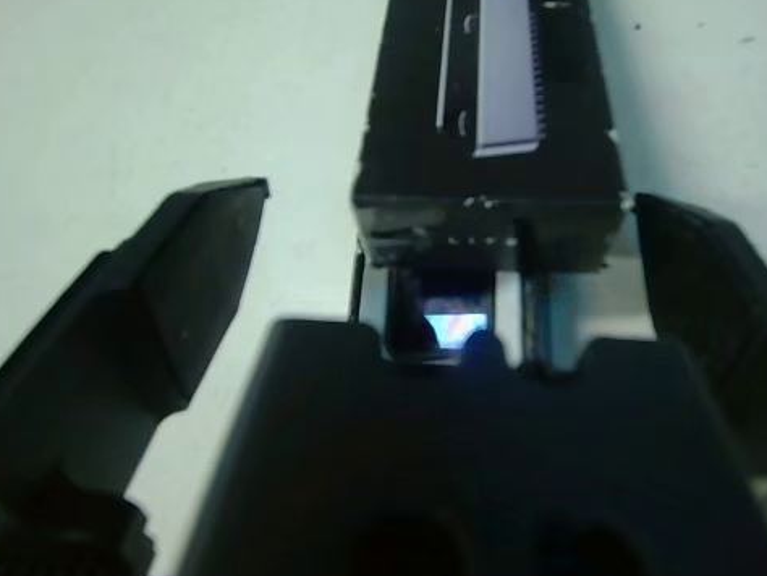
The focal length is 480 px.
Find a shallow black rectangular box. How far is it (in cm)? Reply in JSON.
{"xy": [491, 152], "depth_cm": 10.3}
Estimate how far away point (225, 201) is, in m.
0.097
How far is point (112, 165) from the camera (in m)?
0.241
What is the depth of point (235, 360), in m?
0.166
